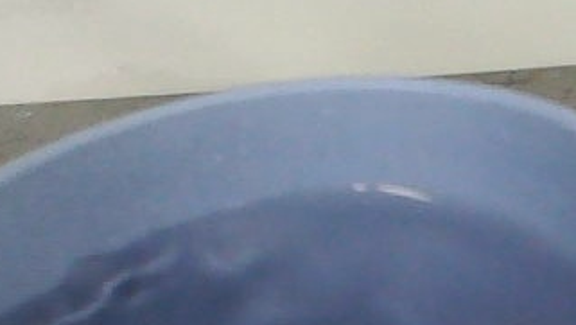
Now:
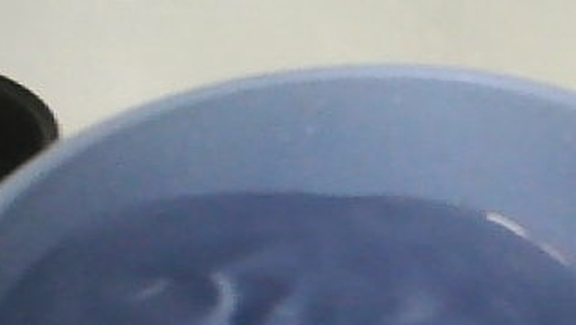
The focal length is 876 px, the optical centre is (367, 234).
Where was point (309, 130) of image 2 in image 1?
moved
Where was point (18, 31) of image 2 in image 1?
out of view
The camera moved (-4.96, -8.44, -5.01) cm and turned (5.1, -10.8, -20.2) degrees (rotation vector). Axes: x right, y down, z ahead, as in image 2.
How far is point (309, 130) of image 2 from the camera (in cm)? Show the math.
Match in image 1: it moved, so can't triangulate
Depth by eye ≈ 12.9 cm
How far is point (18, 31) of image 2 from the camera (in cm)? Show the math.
Match in image 1: out of view, so can't triangulate
Depth by eye ≈ 53.6 cm
